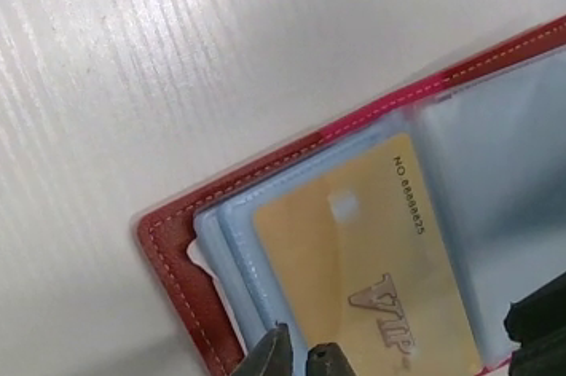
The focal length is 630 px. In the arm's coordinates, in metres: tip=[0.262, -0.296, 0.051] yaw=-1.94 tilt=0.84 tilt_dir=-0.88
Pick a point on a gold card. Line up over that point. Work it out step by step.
Gold card: pixel (354, 246)
Spot straight below the gripper: (258, 334)
Gap right in the picture ≈ 0.028 m
Gap up in the picture ≈ 0.023 m
Picture right, in the arm's axes = (cos(yaw), sin(yaw)) = (cos(-1.94), sin(-1.94)) = (-0.361, -0.933)
Picture up, in the arm's axes = (-sin(yaw), cos(yaw)) = (0.933, -0.361)
Move = gap right × picture right + gap up × picture up = 0.028 × (-0.361, -0.933) + 0.023 × (0.933, -0.361) = (0.011, -0.034) m
Target = tip + move = (0.262, -0.296) + (0.011, -0.034) = (0.273, -0.330) m
Distance to move = √(0.011² + (-0.034)²) = 0.036 m
Lined up to begin with (within 0.02 m)? 0.036 ≥ 0.02, so no
